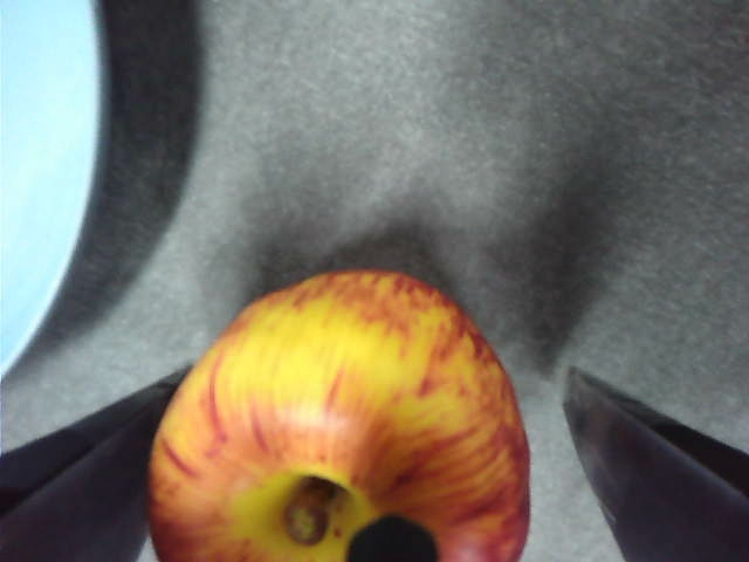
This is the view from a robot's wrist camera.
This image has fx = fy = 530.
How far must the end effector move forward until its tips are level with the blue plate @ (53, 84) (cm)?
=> The blue plate @ (53, 84): 1.7 cm.
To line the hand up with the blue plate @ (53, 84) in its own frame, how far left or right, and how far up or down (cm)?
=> Shift 7.7 cm left and 7.0 cm up.
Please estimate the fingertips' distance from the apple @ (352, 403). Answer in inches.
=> Around 2.3 in, I'd say.
